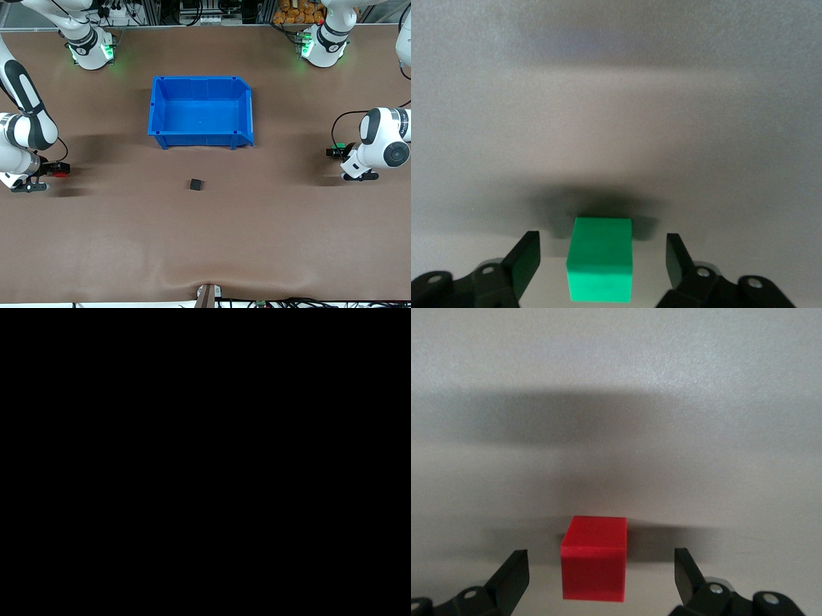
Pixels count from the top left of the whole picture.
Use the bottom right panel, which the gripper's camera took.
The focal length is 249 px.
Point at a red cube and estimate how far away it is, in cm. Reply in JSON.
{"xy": [593, 566], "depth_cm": 13.2}
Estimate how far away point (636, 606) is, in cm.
17.9
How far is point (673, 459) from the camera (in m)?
0.148
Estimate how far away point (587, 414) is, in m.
0.143
